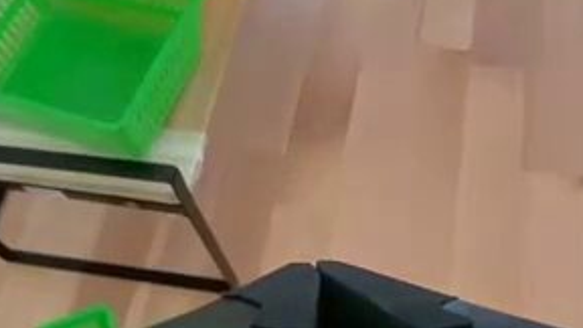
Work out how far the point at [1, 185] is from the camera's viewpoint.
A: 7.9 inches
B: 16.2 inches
B
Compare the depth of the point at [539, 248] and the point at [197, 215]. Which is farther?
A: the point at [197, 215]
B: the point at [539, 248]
B
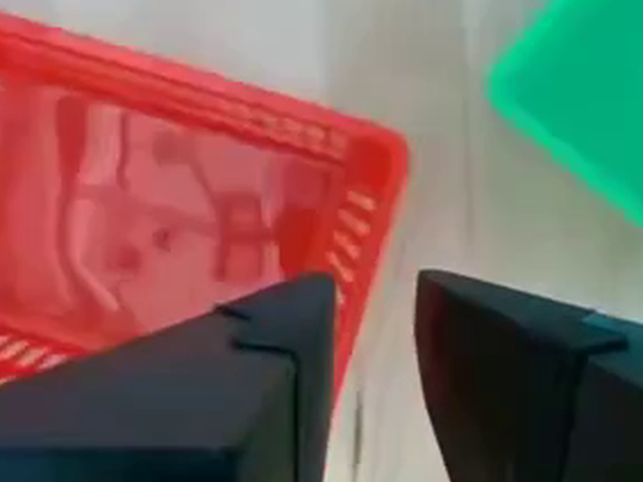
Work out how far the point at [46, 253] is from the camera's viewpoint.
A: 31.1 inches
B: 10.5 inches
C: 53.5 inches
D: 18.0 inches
B
